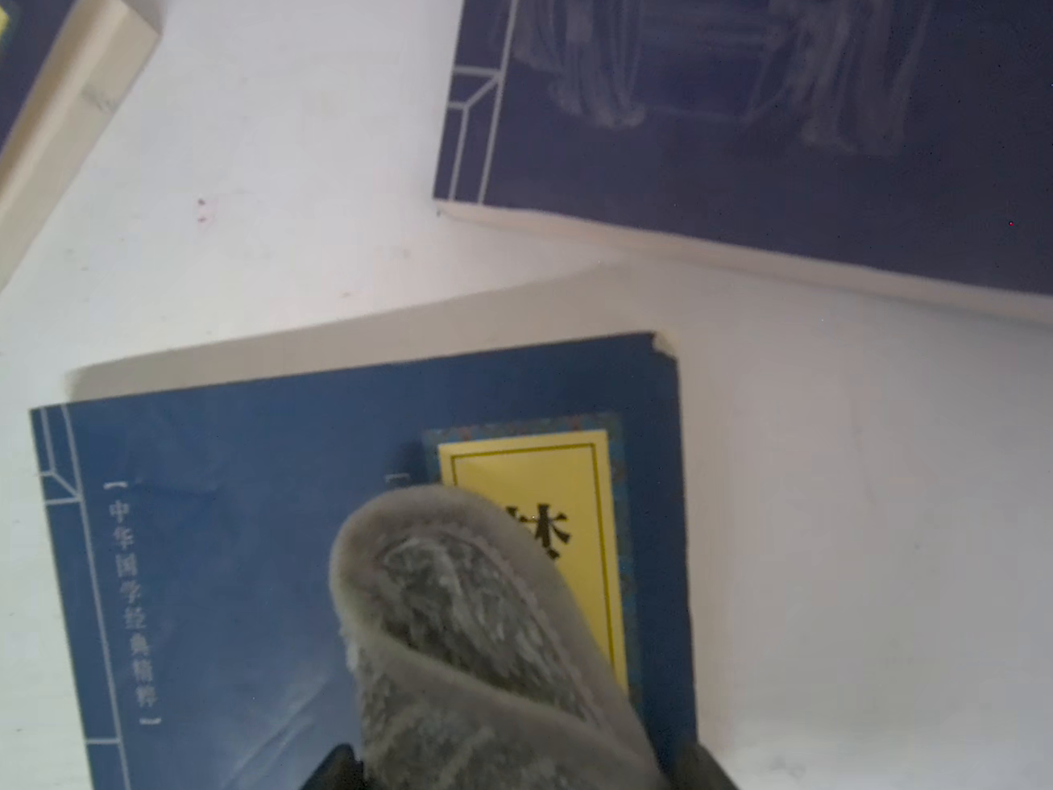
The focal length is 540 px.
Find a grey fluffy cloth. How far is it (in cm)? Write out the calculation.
Location: (510, 663)
Edge pixels: (363, 727), (634, 714)
Span in the image = sqrt((634 - 363)**2 + (727 - 714)**2) = 271 px
Real span ~ 4.6 cm
Distance = focal length * real span / span in the image = 540 * 4.6 / 271 = 9.2 cm
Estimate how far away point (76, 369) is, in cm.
11.6
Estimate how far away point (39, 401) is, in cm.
11.8
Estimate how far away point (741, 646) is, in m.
0.106
